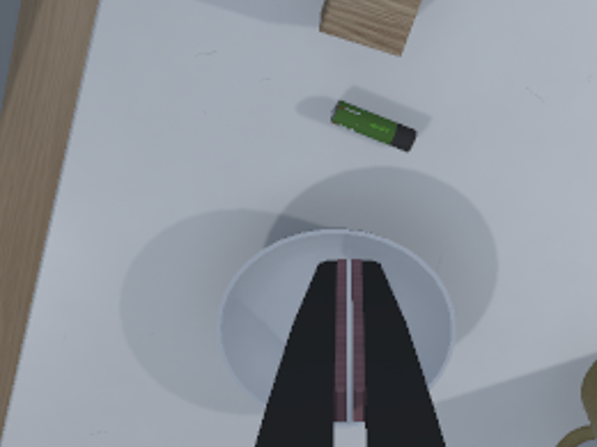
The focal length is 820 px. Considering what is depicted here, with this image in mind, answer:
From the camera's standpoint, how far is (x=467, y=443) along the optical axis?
600mm

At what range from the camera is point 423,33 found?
45.6 centimetres

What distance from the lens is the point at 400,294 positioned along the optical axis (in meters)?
0.54

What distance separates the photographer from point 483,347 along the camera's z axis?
0.56 m
